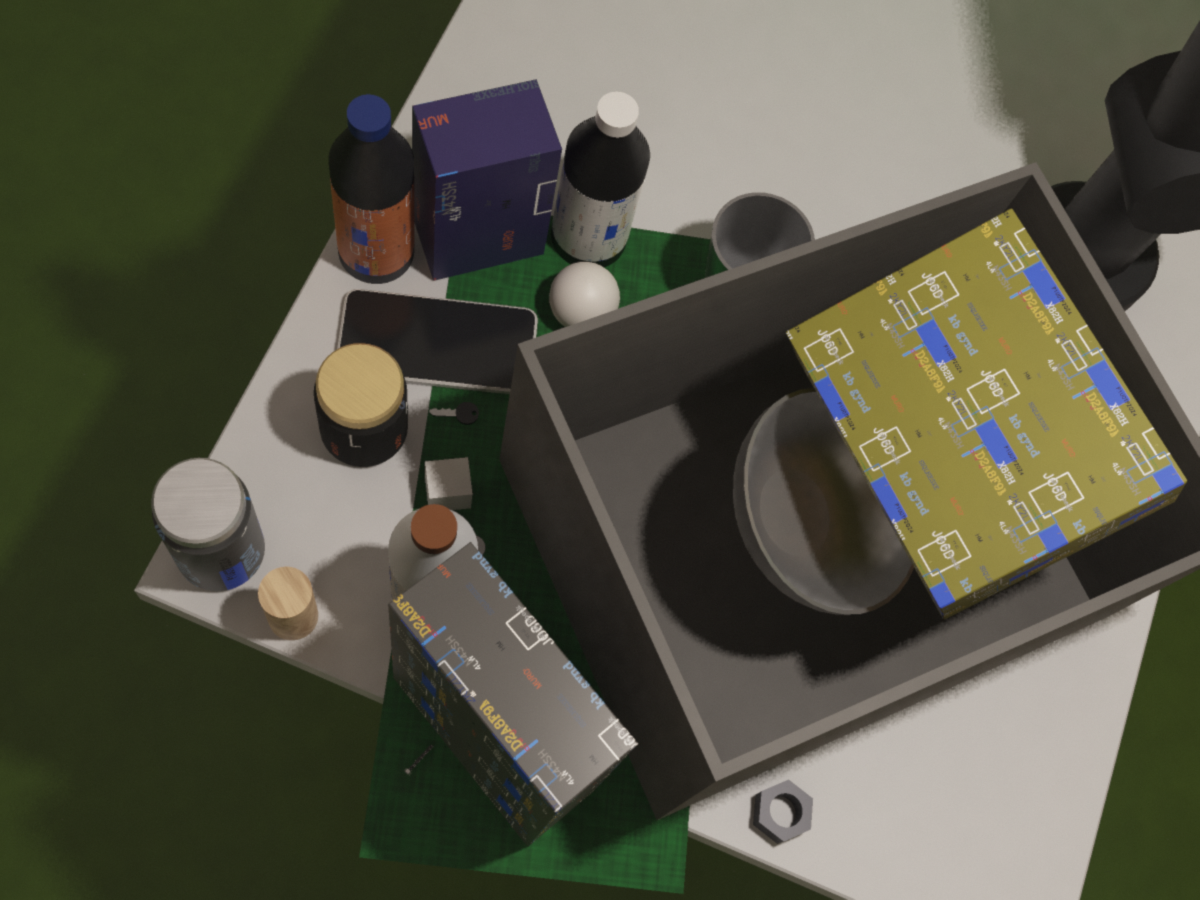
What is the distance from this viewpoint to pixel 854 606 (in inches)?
38.71

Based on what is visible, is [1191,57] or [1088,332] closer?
[1088,332]

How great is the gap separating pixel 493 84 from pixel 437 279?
198 millimetres

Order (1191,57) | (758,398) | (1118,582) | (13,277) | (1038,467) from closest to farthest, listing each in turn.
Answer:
(1038,467) < (1191,57) < (1118,582) < (758,398) < (13,277)

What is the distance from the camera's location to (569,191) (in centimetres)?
109.6

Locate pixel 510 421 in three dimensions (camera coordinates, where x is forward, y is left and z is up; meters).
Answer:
(1.026, 0.064, 0.021)

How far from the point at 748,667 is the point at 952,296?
32.8cm

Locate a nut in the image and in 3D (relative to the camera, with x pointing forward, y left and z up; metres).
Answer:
[798,803], at (1.041, -0.145, -0.258)

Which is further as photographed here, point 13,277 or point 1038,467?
point 13,277

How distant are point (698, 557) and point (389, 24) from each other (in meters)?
1.193

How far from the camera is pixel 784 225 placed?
113.1cm

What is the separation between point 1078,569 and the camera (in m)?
1.136

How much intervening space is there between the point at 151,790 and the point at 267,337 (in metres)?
0.576

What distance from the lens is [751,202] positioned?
1117mm

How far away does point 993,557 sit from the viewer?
2.909 ft

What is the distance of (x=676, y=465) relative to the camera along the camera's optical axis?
1.134m

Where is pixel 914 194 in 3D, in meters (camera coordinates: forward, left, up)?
(1.253, -0.277, 0.225)

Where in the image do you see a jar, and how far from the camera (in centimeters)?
(361, 405), 102.3 centimeters

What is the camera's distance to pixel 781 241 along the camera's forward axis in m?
1.145
